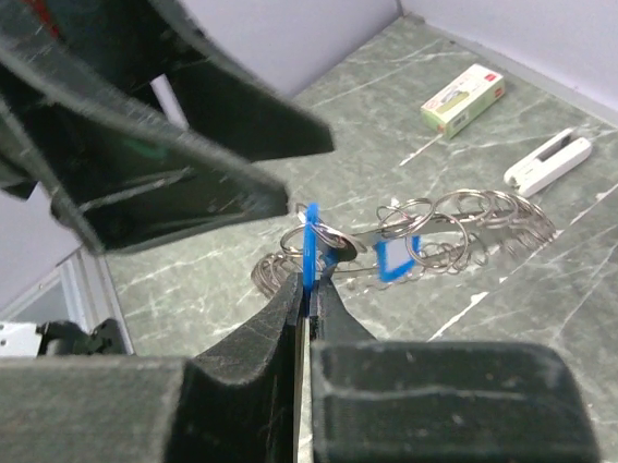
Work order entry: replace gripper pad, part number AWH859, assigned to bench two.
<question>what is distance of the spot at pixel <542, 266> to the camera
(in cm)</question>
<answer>48.1 cm</answer>
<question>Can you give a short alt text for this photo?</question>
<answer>Dark gripper fingers reach over a grey marbled surface with wiry metal loops, a small box and a white object on it.</answer>
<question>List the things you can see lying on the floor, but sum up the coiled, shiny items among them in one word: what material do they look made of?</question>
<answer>Metal</answer>
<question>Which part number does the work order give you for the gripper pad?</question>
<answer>Part number AWH859</answer>
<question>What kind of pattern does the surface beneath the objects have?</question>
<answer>It has a grey marble-like pattern with pale, irregular veins running across it.</answer>
